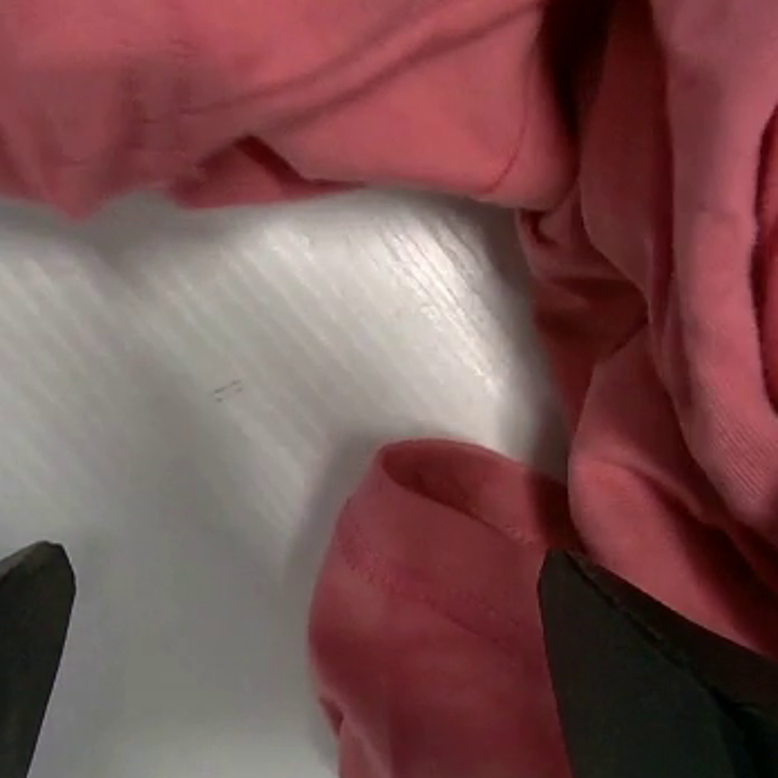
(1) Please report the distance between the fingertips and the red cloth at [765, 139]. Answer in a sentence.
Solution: The gap between the jaw tips and the red cloth at [765, 139] is about 0.09 meters.
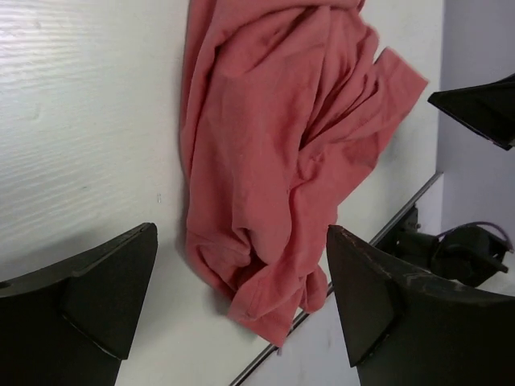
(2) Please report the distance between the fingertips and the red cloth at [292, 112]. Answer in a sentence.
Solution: The gap between the jaw tips and the red cloth at [292, 112] is about 0.11 meters.
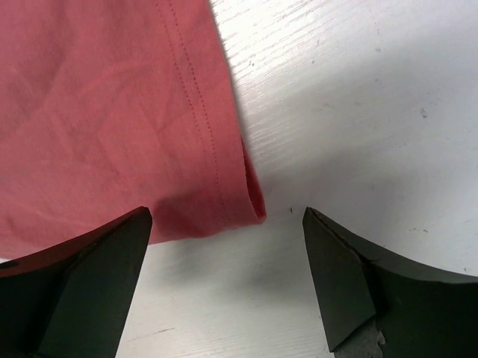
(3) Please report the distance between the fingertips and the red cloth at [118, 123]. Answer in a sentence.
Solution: The gap between the jaw tips and the red cloth at [118, 123] is about 0.07 meters.
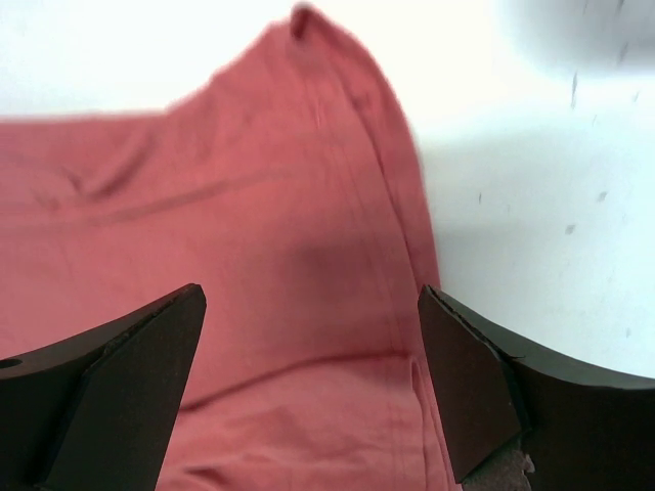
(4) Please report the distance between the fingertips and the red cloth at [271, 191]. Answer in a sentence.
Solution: The gap between the jaw tips and the red cloth at [271, 191] is about 0.09 meters.
